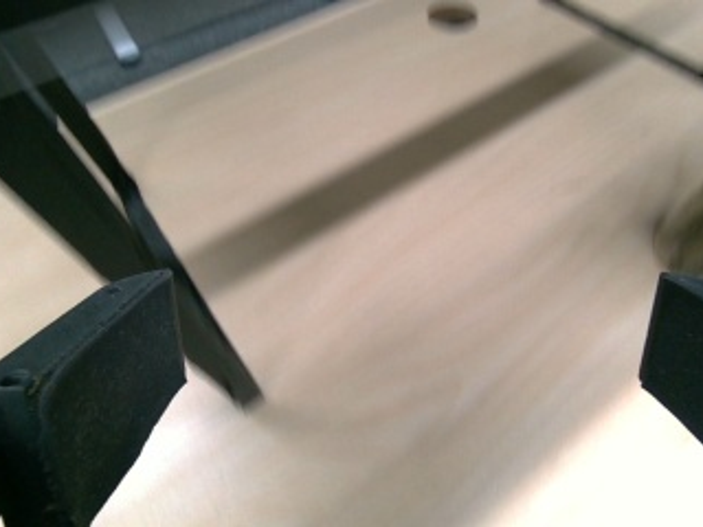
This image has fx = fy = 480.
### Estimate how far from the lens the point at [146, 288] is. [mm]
Its depth is about 76 millimetres.

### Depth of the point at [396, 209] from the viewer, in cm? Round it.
Estimated at 33 centimetres.

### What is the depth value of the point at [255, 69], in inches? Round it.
The camera is 17 inches from the point at [255, 69].

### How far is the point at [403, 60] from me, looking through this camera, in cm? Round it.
42 centimetres, roughly.

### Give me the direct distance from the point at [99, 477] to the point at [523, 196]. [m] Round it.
Best guess: 0.31 metres.

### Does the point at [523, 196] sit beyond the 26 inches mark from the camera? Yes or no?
No

